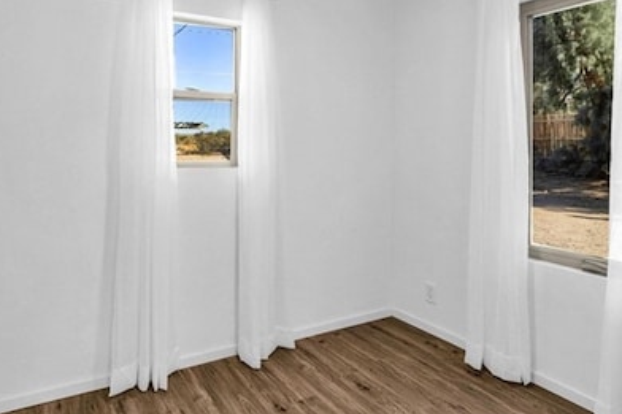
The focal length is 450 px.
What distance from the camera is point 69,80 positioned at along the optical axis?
2182 millimetres

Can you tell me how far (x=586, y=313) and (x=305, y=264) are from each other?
63.0 inches

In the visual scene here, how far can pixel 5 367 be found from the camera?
219cm

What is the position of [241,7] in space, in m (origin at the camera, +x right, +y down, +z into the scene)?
(-0.44, -1.28, 2.71)

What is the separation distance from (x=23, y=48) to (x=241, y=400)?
2.16 m

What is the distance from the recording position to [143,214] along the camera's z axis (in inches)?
94.3

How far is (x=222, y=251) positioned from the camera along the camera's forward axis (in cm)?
284

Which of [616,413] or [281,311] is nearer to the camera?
[616,413]

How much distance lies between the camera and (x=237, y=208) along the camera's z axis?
2.86 metres

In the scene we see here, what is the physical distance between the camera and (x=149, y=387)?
2.55 m

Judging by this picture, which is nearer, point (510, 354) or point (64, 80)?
point (64, 80)

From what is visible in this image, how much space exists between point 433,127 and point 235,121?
1422mm

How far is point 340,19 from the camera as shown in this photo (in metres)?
3.20

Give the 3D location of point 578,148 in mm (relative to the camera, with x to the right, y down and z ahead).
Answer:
(1442, -339, 2647)

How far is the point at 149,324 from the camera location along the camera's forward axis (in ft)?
8.16

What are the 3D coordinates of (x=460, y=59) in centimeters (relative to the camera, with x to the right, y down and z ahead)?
(98, -100, 305)

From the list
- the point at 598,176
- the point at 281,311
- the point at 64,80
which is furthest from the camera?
the point at 281,311

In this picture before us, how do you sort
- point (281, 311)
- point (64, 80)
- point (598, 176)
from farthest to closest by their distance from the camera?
point (281, 311) → point (598, 176) → point (64, 80)

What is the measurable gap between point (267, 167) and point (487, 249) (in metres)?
1.40

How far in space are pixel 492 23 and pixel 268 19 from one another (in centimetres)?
133

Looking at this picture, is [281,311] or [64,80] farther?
[281,311]

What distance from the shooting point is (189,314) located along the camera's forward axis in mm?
2780

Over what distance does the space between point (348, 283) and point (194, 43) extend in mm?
2044
